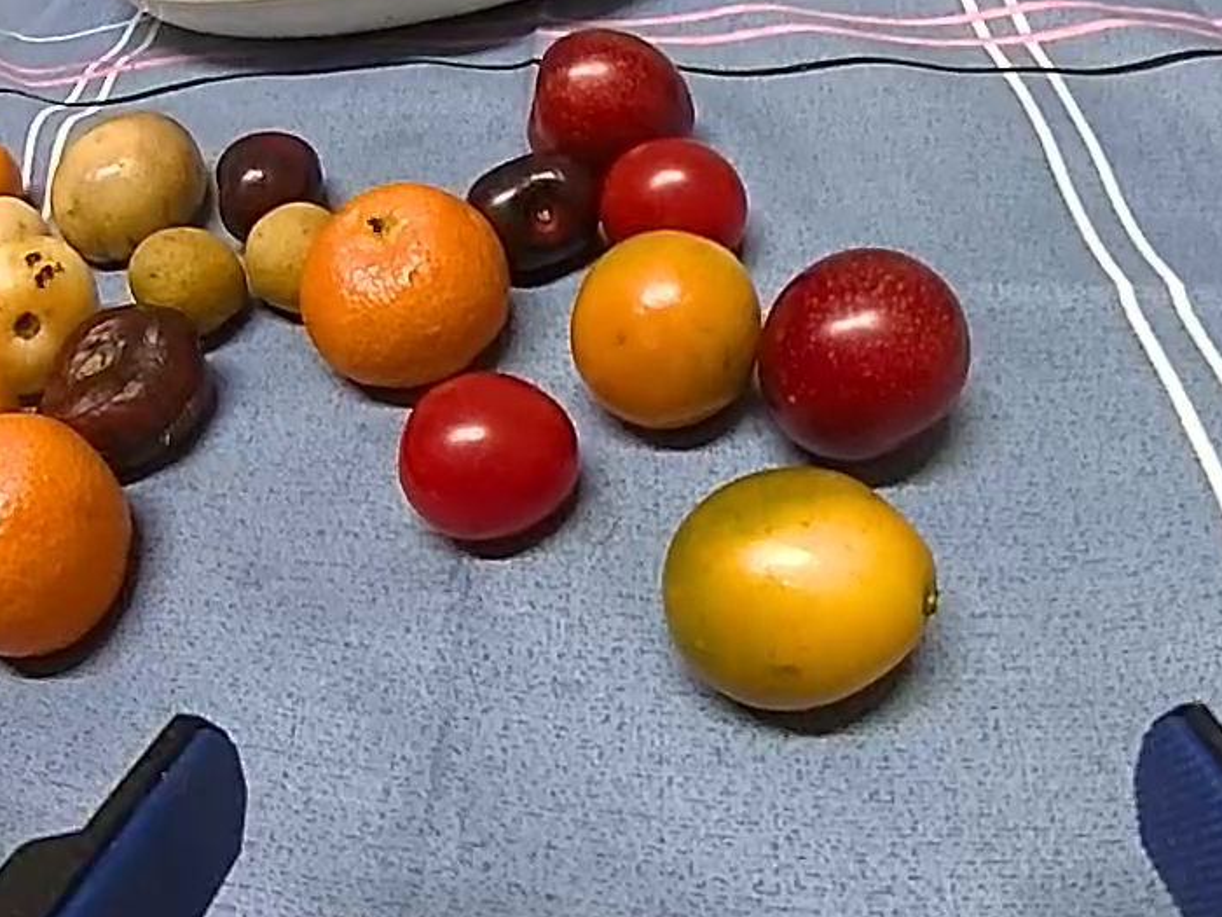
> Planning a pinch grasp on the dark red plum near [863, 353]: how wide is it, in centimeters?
4.0 centimeters
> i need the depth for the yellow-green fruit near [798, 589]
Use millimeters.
153 millimeters
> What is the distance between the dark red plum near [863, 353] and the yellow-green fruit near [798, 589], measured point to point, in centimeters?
5.0 centimeters
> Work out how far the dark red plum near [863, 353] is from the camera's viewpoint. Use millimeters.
185 millimeters
